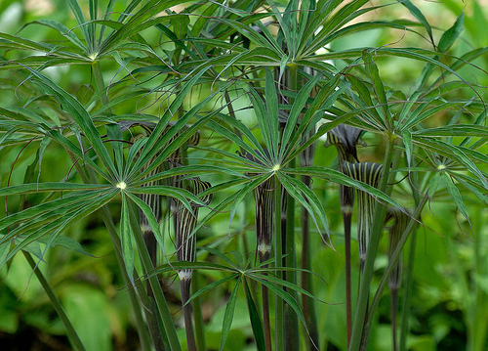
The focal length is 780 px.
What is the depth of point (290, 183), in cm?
100.1
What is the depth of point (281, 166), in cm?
103.1
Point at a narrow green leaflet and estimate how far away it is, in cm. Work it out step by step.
Pixel: (127, 238)
Endpoints: (122, 192), (133, 284)
Span in the image = sqrt((133 - 122)^2 + (284 - 192)^2) = 93 px
True span ≈ 11.5 cm
Depth = focal length * true span / span in the image = 780 * 11.5 / 93 = 96.5 cm
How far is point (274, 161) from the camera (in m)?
1.039
